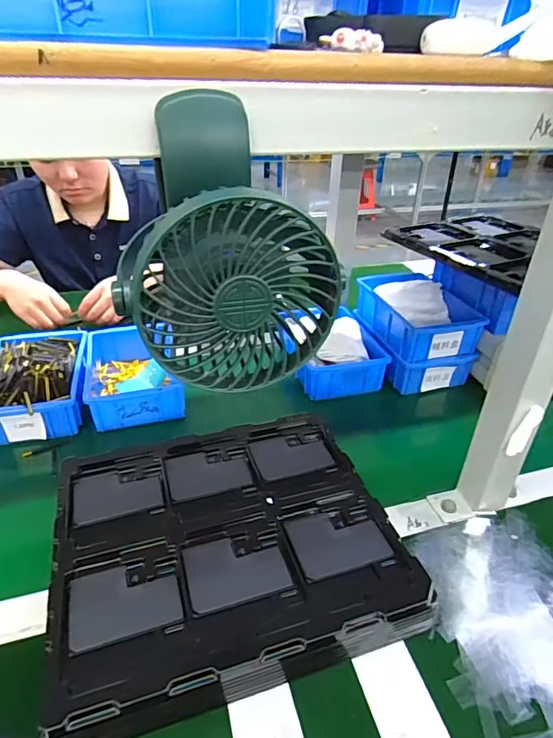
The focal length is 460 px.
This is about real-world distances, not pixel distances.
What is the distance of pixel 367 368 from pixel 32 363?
49.8 cm

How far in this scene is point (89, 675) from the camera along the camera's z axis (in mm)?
348

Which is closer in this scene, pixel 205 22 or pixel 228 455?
pixel 205 22

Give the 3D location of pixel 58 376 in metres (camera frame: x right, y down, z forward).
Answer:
(-0.302, 0.011, 0.641)

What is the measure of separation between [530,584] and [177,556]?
0.362 m

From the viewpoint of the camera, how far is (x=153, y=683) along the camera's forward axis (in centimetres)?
34.4

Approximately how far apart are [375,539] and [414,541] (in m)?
0.077

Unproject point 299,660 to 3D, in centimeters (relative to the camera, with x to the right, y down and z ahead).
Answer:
(2.0, 25.3, 40.2)

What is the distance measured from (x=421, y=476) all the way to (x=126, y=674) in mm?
563

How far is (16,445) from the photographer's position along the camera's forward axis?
24.68 inches

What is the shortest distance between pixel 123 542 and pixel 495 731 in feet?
1.153

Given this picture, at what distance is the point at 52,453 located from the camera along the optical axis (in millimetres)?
614

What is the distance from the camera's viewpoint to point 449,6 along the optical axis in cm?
39.7

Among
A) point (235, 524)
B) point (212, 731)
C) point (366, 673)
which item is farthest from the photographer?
point (235, 524)

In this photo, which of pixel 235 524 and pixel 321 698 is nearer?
pixel 321 698

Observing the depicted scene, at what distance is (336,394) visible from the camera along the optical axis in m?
0.721

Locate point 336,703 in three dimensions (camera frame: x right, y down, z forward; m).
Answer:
(0.049, 0.272, 0.377)

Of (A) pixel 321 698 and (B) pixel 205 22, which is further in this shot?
(A) pixel 321 698

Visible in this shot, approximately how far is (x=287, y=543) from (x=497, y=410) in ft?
0.838

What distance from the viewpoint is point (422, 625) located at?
1.407ft

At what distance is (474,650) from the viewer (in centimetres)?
41.7

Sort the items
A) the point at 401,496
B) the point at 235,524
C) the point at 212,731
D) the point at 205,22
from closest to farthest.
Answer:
1. the point at 205,22
2. the point at 212,731
3. the point at 235,524
4. the point at 401,496

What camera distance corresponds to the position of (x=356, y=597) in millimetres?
406
